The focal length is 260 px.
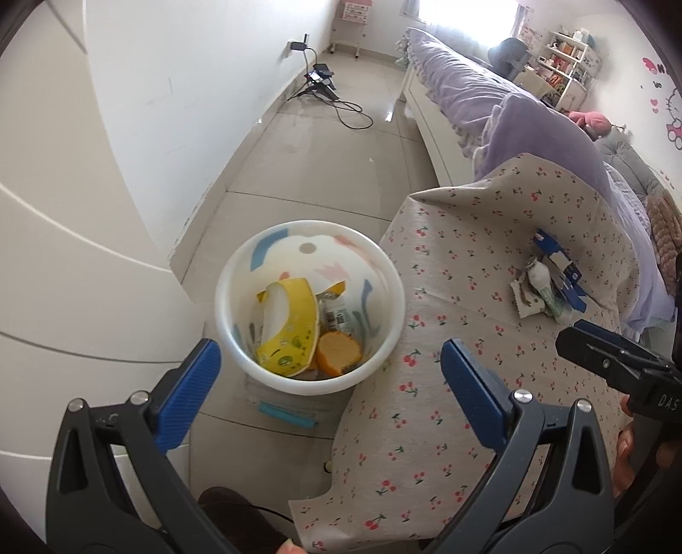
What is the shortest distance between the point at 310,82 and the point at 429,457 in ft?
5.008

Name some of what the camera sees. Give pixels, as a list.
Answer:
- bin (310, 379)

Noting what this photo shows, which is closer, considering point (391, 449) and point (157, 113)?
point (391, 449)

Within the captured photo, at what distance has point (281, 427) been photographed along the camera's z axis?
1.399 feet

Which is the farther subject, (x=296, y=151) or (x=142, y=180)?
(x=296, y=151)

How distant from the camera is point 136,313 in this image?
24.1 centimetres

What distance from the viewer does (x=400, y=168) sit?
0.935 m

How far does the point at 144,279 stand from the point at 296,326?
194 millimetres

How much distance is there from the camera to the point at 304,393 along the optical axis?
7.94 inches

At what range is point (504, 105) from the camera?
0.273 m

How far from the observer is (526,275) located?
0.958ft

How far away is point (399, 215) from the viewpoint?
0.361 meters

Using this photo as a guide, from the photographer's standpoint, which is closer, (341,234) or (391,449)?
(391,449)

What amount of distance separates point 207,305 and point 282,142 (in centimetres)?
67.4

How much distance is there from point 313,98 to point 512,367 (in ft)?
4.711

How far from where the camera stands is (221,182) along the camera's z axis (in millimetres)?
668

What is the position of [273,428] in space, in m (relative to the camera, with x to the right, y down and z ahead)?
(-0.106, 0.305, 0.423)

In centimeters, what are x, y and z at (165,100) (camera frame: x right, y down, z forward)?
(-28.4, -28.9, 31.7)
